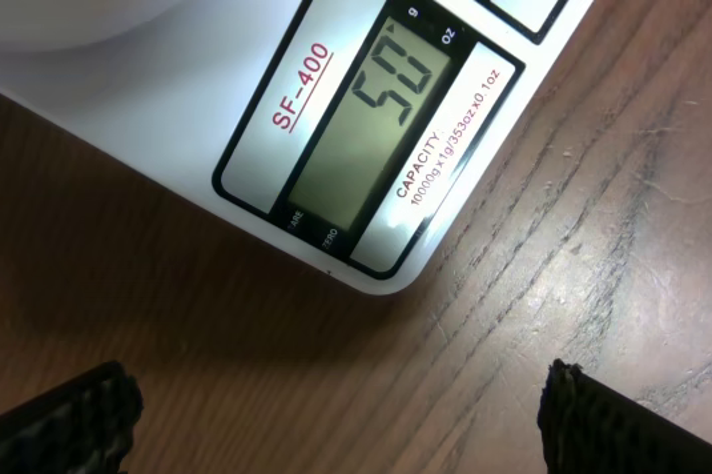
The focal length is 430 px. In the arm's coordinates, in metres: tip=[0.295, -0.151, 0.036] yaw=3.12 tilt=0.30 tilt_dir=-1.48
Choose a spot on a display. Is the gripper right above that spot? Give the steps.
Display: at (403, 65)
Where the gripper would land: (345, 318)
Offset right in the picture ≈ 0.014 m
Offset up in the picture ≈ 0.075 m
Picture right, in the arm's axes = (cos(yaw), sin(yaw)) = (cos(3.12), sin(3.12)) = (-1.000, 0.022)
Picture up, in the arm's axes = (-sin(yaw), cos(yaw)) = (-0.022, -1.000)
Move = offset right × picture right + offset up × picture up = 0.014 × (-1.000, 0.022) + 0.075 × (-0.022, -1.000) = (-0.016, -0.075) m
Goal = tip + move = (0.295, -0.151) + (-0.016, -0.075) = (0.279, -0.226) m
Length of the move = √((-0.016)² + (-0.075)²) = 0.077 m
Lined up (within 0.02 m)? 0.077 ≥ 0.02, so no
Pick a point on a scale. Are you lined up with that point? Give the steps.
Scale: at (318, 113)
Where the gripper would land: (345, 318)
Offset right in the picture ≈ -0.007 m
Offset up in the picture ≈ 0.063 m
Picture right, in the arm's axes = (cos(yaw), sin(yaw)) = (cos(3.12), sin(3.12)) = (-1.000, 0.022)
Picture up, in the arm's axes = (-sin(yaw), cos(yaw)) = (-0.022, -1.000)
Move = offset right × picture right + offset up × picture up = -0.007 × (-1.000, 0.022) + 0.063 × (-0.022, -1.000) = (0.006, -0.063) m
Goal = tip + move = (0.295, -0.151) + (0.006, -0.063) = (0.301, -0.214) m
Length of the move = √(0.006² + (-0.063)²) = 0.063 m
Lined up (within 0.02 m)? 0.063 ≥ 0.02, so no
